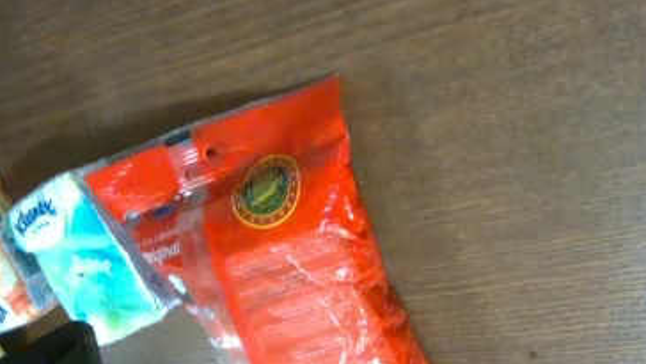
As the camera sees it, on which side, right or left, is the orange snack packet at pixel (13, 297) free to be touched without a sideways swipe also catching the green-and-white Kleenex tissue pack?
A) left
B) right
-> A) left
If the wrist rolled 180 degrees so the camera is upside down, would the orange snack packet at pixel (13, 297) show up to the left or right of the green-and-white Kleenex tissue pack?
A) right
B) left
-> A) right
